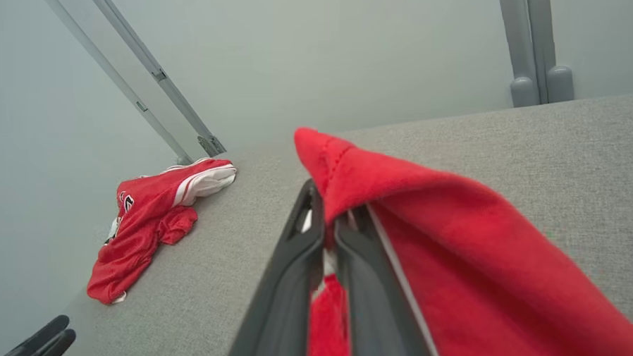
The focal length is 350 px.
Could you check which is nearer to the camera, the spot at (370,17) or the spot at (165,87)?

the spot at (370,17)

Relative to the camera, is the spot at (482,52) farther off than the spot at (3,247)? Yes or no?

no

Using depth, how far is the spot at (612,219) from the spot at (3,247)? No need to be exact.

41 in

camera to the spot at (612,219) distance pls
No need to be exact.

9 in

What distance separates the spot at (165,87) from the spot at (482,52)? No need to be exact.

36 in

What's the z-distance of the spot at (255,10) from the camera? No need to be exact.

30 in

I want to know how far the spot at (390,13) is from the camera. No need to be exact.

25 in

